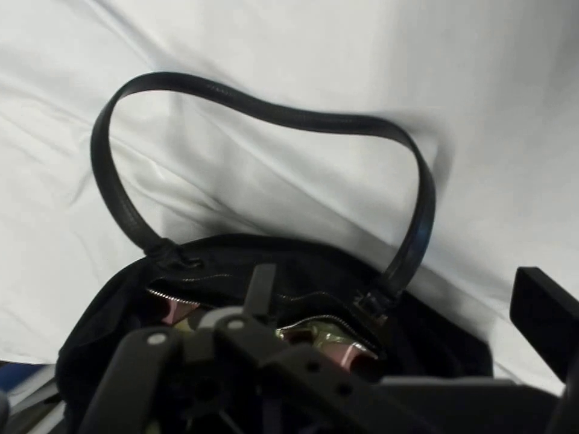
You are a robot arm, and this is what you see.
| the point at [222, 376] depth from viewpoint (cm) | 11.4 |
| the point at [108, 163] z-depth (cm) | 25.5 |
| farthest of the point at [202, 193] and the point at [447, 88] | point at [202, 193] |
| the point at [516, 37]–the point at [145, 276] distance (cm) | 27.1 |
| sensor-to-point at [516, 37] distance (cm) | 24.5 |
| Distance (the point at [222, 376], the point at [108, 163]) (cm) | 17.9 |
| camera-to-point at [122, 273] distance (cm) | 33.6 |
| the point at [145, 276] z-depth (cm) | 30.1 |
